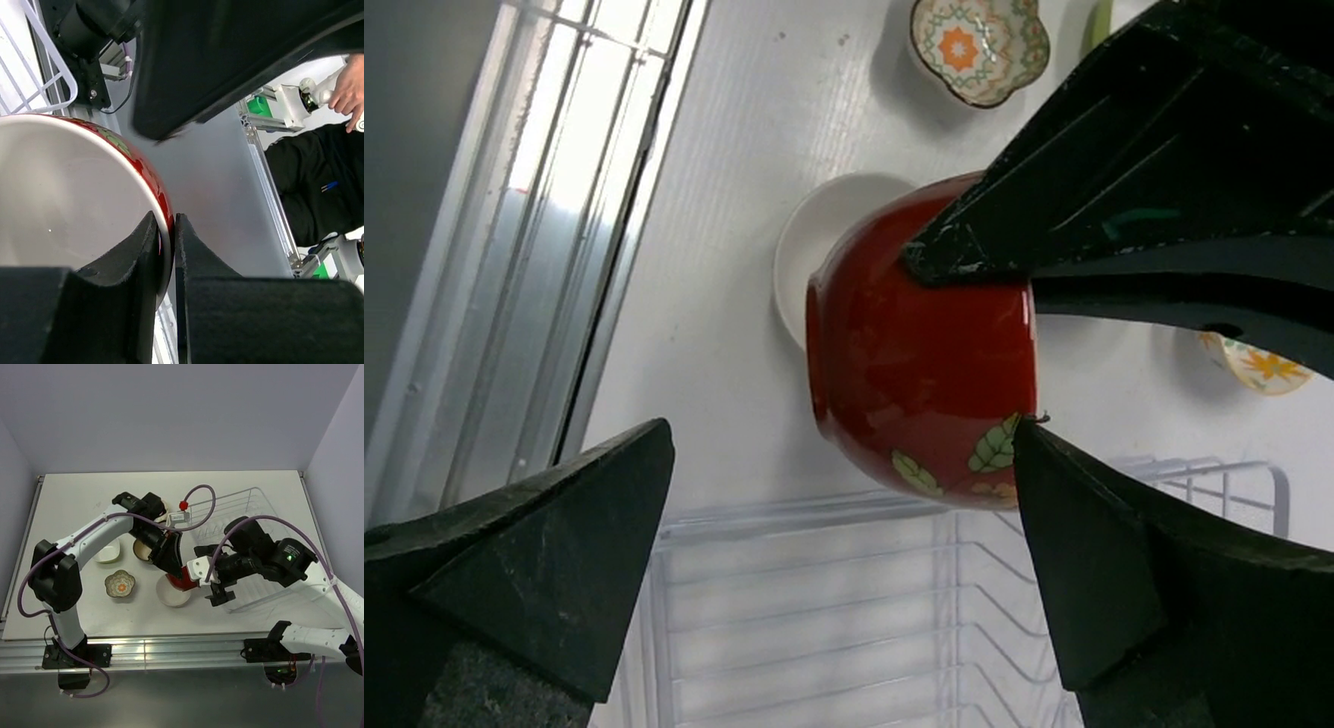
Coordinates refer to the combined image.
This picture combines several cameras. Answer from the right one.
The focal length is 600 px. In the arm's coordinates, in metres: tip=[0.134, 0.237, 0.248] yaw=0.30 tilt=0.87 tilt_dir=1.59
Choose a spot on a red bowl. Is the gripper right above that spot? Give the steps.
Red bowl: pixel (924, 365)
Where the gripper would land: (802, 412)
Offset right in the image ≈ 0.024 m
Offset up in the image ≈ 0.017 m
Image right, in the arm's axes = (cos(yaw), sin(yaw)) = (cos(0.30), sin(0.30)) = (0.955, 0.296)
Image up, in the arm's axes = (-sin(yaw), cos(yaw)) = (-0.296, 0.955)
Move = offset right · image right + offset up · image up = 0.024 · (0.955, 0.296) + 0.017 · (-0.296, 0.955) = (0.018, 0.023) m
Target = tip + move = (0.134, 0.237) + (0.018, 0.023) = (0.152, 0.260) m
Distance to move = √(0.018² + 0.023²) = 0.029 m
Lined up (within 0.02 m)? 0.029 ≥ 0.02, so no
